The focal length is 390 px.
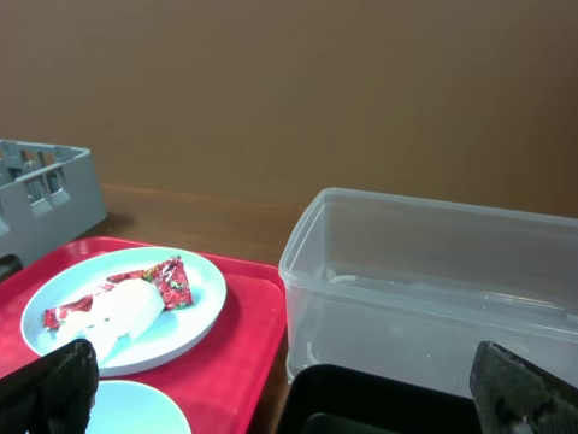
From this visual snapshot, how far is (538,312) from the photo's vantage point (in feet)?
1.31

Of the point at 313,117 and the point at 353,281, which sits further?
the point at 313,117

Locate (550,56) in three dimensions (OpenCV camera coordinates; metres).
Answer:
(0.319, -0.196, 0.475)

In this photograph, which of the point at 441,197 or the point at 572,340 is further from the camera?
the point at 441,197

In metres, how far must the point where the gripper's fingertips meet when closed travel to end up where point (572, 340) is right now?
0.22

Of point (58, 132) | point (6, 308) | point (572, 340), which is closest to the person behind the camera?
point (572, 340)

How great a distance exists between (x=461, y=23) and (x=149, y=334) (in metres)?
0.50

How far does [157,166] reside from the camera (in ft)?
2.19

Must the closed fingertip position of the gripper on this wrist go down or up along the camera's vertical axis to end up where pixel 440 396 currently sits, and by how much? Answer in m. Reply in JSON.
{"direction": "down", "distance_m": 0.086}

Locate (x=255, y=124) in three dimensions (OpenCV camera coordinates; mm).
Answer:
(-51, -141, 598)

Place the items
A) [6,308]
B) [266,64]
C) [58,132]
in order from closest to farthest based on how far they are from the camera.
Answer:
1. [6,308]
2. [266,64]
3. [58,132]

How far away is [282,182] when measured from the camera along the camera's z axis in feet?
2.06

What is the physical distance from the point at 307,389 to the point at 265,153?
0.41 meters

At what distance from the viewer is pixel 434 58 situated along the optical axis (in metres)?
0.51

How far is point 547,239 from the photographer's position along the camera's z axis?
37.8cm

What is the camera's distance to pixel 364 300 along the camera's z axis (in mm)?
259

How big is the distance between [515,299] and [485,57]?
0.981ft

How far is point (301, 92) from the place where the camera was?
1.842 feet

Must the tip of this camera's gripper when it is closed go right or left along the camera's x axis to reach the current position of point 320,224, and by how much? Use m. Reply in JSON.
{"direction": "right", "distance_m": 0.033}

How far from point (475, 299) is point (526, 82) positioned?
28.7cm

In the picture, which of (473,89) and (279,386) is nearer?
(279,386)

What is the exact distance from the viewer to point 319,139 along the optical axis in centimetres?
58.5

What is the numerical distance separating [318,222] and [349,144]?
0.24 meters

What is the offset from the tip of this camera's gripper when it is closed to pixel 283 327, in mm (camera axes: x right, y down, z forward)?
(-4, 68, 269)

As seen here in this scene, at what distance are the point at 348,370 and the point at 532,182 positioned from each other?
1.401 feet

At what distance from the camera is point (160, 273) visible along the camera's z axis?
1.268ft

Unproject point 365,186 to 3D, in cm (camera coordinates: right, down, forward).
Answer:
(11.7, -4.7, 60.0)
